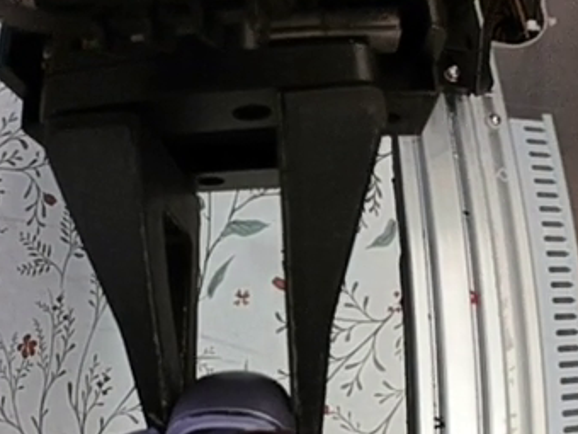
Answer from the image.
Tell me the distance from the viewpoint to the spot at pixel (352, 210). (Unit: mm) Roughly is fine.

114 mm

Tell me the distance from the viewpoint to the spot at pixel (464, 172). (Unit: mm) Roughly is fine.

399 mm

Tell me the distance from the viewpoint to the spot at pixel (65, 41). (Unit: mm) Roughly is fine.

116 mm

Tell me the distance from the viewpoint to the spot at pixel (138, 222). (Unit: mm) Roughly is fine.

115 mm

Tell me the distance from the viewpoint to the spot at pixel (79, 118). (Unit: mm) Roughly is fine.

113 mm

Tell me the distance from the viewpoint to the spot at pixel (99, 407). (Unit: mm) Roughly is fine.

327 mm

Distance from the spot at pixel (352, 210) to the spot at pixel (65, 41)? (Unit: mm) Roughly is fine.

71 mm

